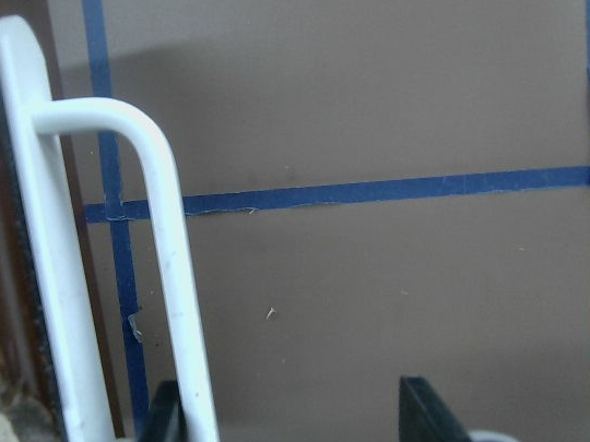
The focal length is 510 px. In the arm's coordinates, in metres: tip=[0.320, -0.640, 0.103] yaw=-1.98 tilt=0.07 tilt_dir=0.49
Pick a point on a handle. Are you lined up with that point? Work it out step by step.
Handle: at (183, 302)
Spot straight below the gripper: (289, 318)
Error right in the picture ≈ -0.027 m
Error up in the picture ≈ 0.038 m
Picture right, in the arm's axes = (cos(yaw), sin(yaw)) = (cos(-1.98), sin(-1.98)) = (-0.398, -0.917)
Picture up, in the arm's axes = (-sin(yaw), cos(yaw)) = (0.917, -0.398)
Move = error right × picture right + error up × picture up = -0.027 × (-0.398, -0.917) + 0.038 × (0.917, -0.398) = (0.046, 0.010) m
Goal = tip + move = (0.320, -0.640) + (0.046, 0.010) = (0.366, -0.630) m
Distance to move = √(0.046² + 0.010²) = 0.047 m
Lined up (within 0.02 m)? 0.047 ≥ 0.02, so no
